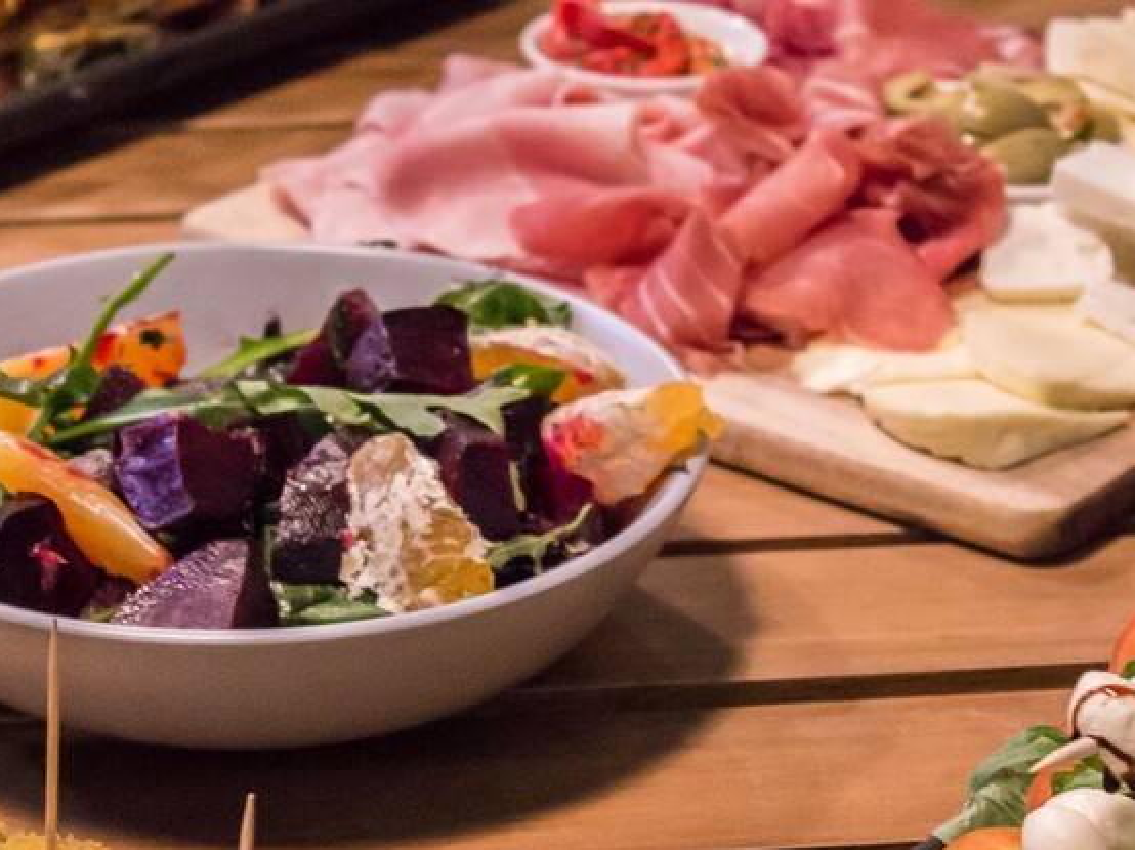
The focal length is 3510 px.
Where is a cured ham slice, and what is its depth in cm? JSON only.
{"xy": [853, 287], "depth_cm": 112.5}
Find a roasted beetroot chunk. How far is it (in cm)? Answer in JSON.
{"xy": [205, 590], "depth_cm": 84.5}
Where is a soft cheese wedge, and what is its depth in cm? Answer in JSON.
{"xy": [980, 422], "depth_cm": 104.9}
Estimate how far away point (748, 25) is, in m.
1.41
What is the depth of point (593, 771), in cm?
90.4
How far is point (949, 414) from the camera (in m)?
1.05
